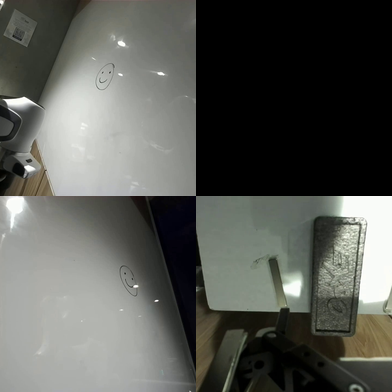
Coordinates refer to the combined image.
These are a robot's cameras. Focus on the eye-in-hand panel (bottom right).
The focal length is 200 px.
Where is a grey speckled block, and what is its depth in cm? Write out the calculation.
Location: (337, 275)
Edge pixels: (335, 335), (340, 217)
Apparent span = sqrt((340 - 335)^2 + (335 - 217)^2) = 118 px
Real span: about 11.5 cm
Distance = focal length * real span / apparent span = 200 * 11.5 / 118 = 19.5 cm
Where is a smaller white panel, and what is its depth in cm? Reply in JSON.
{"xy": [230, 285], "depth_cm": 24.8}
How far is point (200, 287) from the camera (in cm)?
107.8
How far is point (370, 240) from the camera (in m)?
0.206
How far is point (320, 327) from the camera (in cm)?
20.4
